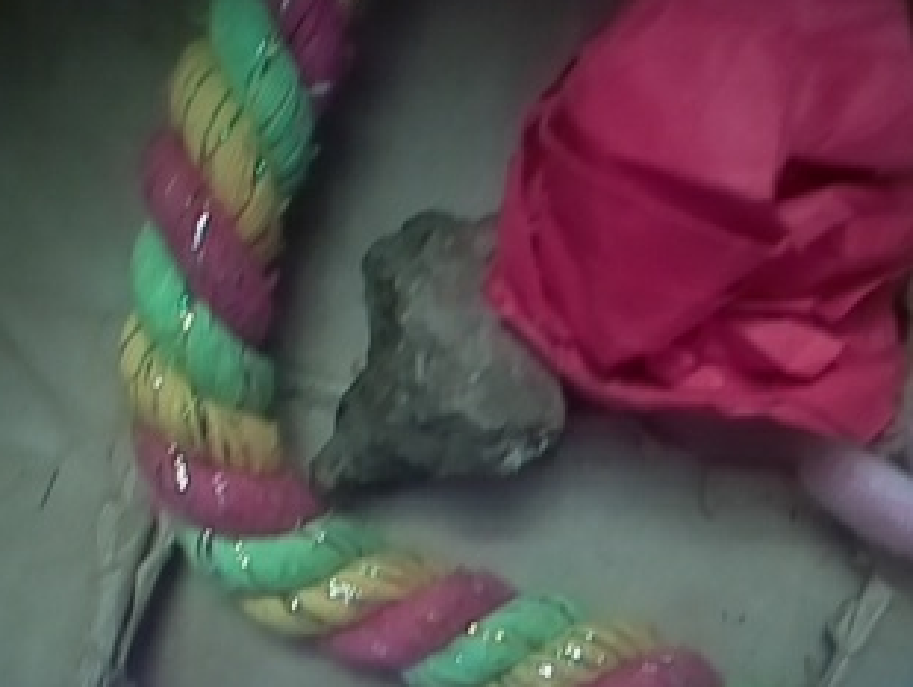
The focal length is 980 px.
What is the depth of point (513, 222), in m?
0.107
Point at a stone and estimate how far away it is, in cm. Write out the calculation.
Position in the image: (449, 402)
Edge pixels: (415, 220), (442, 475)
Size in the image = √((442 - 415)² + (475 - 220)²) = 256 px
Physical size ≈ 3.2 cm
Depth = focal length × physical size / size in the image = 980 × 3.2 / 256 = 12.2 cm
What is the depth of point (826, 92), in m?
0.095
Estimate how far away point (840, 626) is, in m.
0.143
